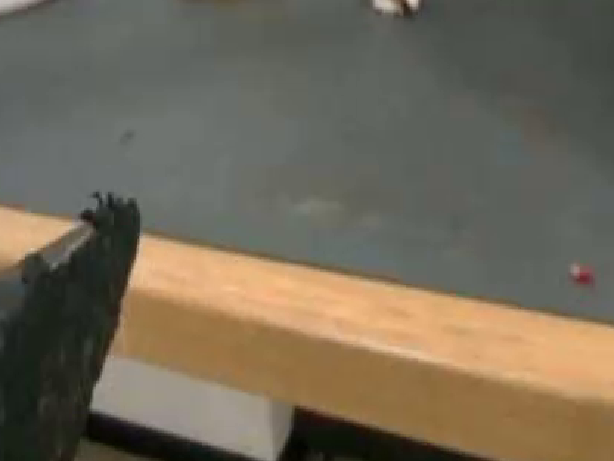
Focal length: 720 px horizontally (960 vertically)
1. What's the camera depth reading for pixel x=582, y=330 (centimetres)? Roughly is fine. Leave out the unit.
21
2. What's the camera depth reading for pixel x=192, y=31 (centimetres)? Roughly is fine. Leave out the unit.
44
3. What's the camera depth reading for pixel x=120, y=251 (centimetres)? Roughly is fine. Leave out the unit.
12
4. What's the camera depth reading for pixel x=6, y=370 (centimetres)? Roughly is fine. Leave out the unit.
9
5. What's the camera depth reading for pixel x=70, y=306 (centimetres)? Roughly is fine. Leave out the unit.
11
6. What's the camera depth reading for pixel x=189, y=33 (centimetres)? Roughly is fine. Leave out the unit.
45
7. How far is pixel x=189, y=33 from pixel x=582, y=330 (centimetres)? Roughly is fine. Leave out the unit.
30
